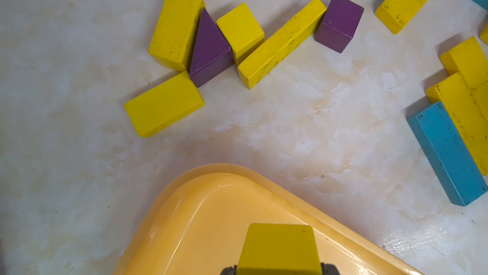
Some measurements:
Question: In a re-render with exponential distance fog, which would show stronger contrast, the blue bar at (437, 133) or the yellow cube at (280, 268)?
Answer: the yellow cube

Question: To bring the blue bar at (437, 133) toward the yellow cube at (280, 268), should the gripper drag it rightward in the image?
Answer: no

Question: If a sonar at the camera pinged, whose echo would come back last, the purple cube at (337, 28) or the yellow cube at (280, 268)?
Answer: the purple cube

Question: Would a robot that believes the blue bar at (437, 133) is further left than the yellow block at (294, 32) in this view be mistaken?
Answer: yes

